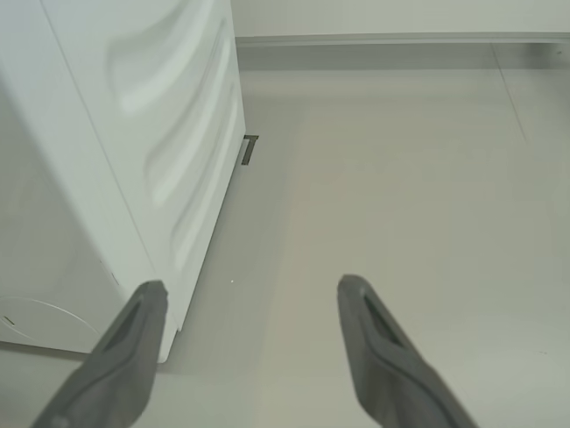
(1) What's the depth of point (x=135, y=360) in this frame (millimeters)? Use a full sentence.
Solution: The distance from the camera to point (x=135, y=360) comes out to 79mm.
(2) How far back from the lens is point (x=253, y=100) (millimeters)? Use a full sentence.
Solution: Point (x=253, y=100) is at a depth of 822mm.
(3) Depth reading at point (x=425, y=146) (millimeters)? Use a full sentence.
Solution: Along the camera's viewing axis, point (x=425, y=146) is 707mm out.
